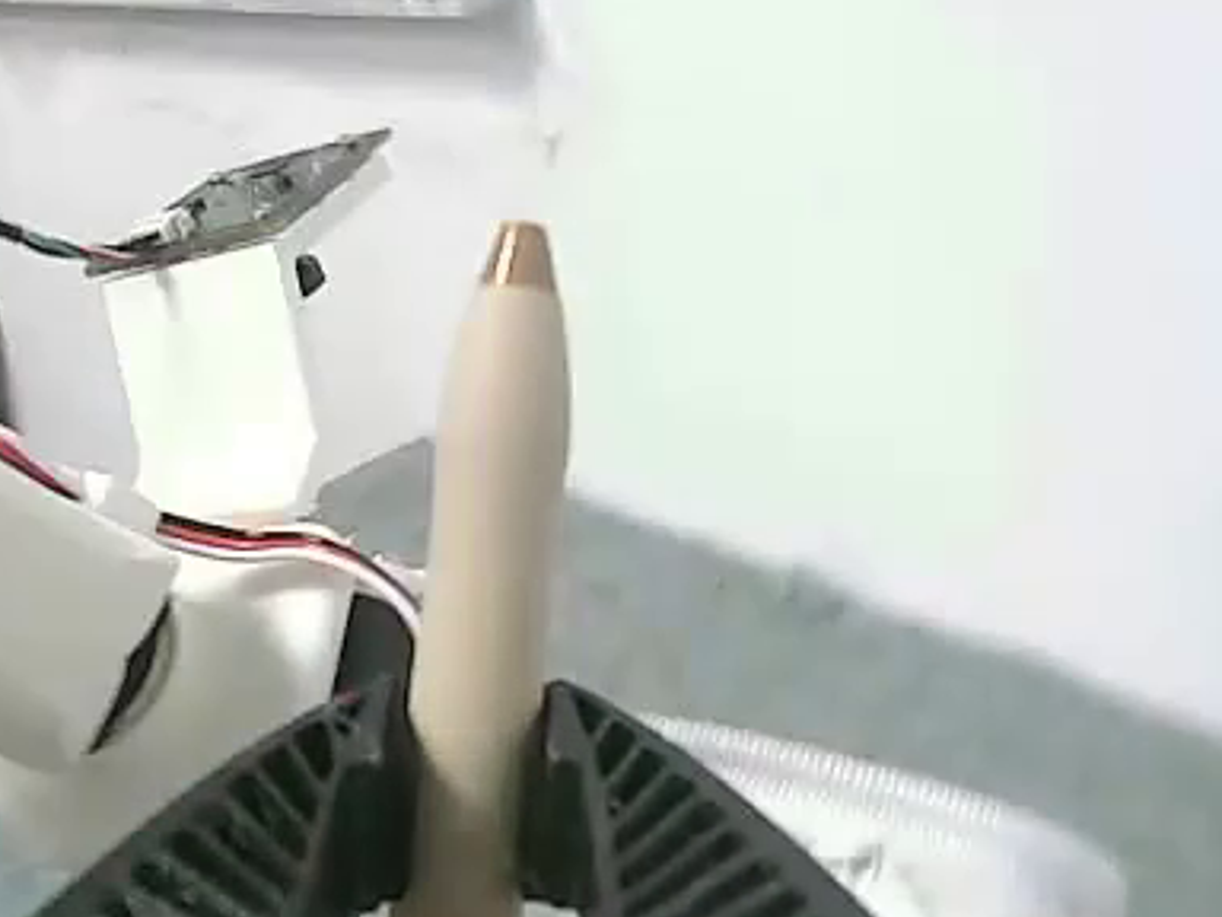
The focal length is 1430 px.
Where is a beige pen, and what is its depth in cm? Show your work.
Position in the image: (498, 469)
Edges: (413, 701), (536, 713)
Apparent span = √((536 - 413)² + (713 - 701)²) = 124 px
True span ≈ 1.1 cm
Depth = focal length · true span / apparent span = 1430 · 1.1 / 124 = 12.7 cm
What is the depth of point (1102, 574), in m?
0.511
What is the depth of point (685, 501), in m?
0.654
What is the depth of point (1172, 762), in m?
0.486
